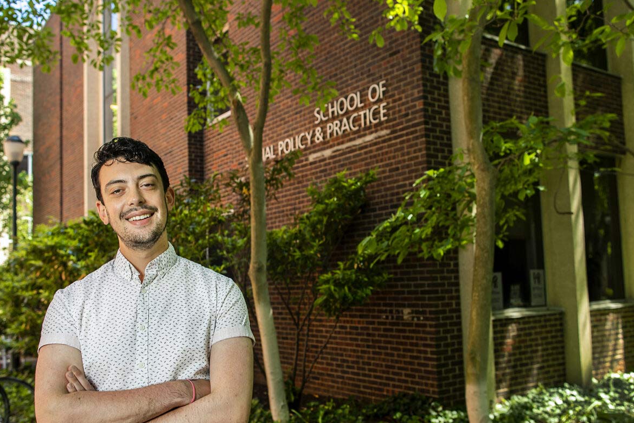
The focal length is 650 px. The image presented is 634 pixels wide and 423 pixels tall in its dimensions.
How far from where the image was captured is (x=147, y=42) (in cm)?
1384

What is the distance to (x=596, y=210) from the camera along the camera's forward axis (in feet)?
32.5

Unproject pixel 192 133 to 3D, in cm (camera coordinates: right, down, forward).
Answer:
(-231, -144, 1206)

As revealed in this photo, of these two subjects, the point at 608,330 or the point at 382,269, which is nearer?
the point at 382,269

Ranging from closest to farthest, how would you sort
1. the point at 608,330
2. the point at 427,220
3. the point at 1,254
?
1. the point at 427,220
2. the point at 608,330
3. the point at 1,254

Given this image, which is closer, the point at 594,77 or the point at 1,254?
the point at 594,77

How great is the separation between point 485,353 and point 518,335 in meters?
2.98

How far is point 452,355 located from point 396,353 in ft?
2.29

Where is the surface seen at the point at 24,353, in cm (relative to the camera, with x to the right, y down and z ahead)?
(-539, 261, 1176)

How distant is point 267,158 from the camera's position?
10.5 metres

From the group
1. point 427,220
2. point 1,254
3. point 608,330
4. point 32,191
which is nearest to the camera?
point 427,220

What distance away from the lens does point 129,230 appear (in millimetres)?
2063

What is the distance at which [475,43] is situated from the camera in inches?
212

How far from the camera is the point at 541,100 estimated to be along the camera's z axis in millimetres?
9084

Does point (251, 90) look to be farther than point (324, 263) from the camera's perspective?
Yes

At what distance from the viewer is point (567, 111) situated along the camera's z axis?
877cm

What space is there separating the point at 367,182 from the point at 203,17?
2807mm

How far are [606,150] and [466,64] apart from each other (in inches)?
214

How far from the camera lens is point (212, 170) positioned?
39.5ft

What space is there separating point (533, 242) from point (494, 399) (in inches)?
96.8

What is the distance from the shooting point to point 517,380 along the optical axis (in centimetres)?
803

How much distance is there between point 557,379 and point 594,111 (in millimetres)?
4025

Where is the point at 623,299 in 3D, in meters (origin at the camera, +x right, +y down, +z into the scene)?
(4.71, 1.35, 9.97)
